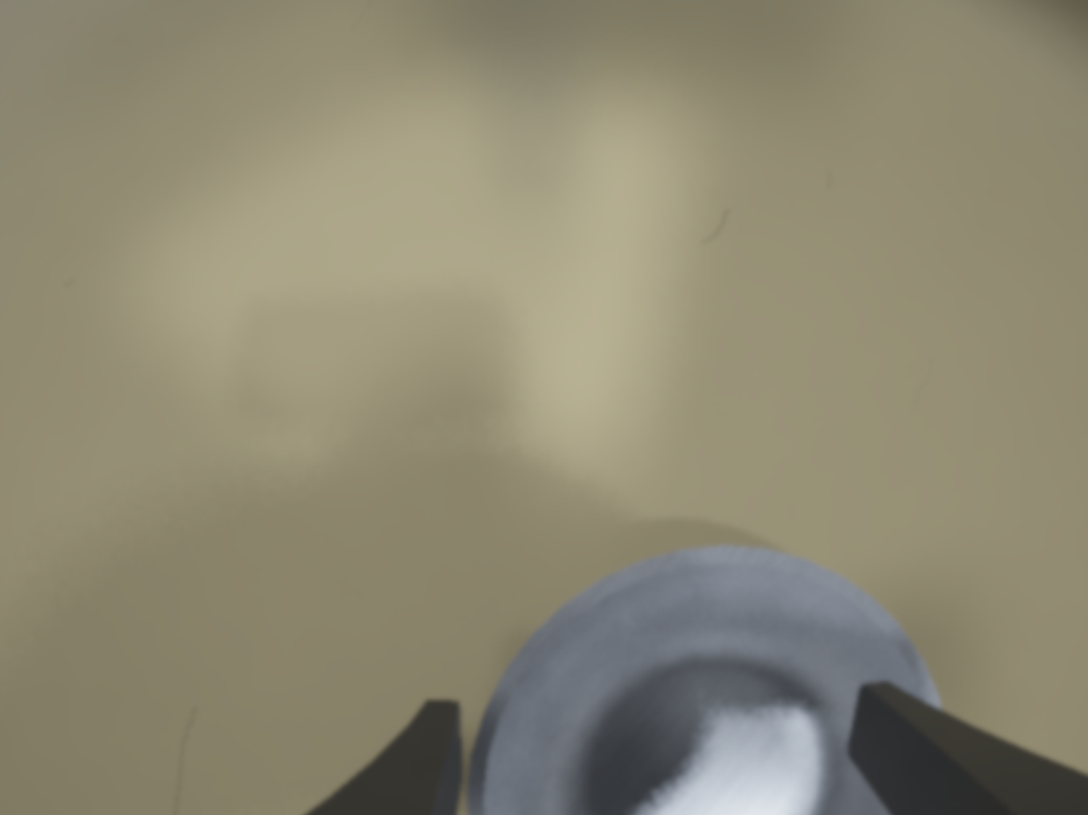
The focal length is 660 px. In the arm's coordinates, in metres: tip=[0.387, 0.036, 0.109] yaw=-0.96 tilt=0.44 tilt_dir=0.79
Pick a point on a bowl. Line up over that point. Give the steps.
Bowl: pixel (695, 784)
Going straight down, the gripper lands at: (652, 721)
Error right in the image ≈ 0.009 m
Error up in the image ≈ -0.013 m
Image right, in the arm's axes = (cos(yaw), sin(yaw)) = (cos(-0.96), sin(-0.96)) = (0.574, -0.819)
Image up, in the arm's axes = (-sin(yaw), cos(yaw)) = (0.819, 0.574)
Move = error right × image right + error up × image up = 0.009 × (0.574, -0.819) + (-0.013) × (0.819, 0.574) = (-0.005, -0.015) m
New position = tip + move = (0.387, 0.036) + (-0.005, -0.015) = (0.382, 0.021) m
Length of the move = √((-0.005)² + (-0.015)²) = 0.016 m
Lined up before the move (within 0.02 m)? 0.016 < 0.02, so yes
